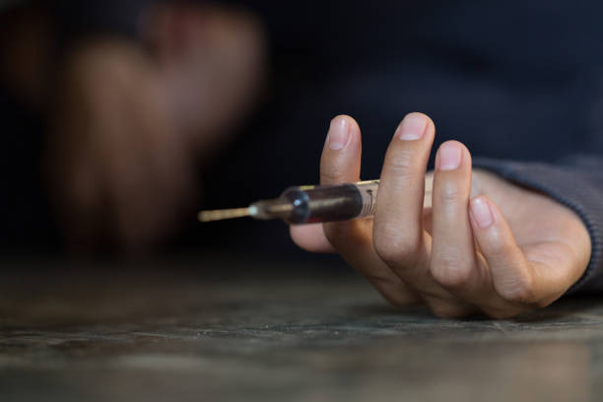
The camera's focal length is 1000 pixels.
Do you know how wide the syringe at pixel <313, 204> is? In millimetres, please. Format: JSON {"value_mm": 12}
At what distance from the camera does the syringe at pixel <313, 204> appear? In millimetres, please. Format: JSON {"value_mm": 341}
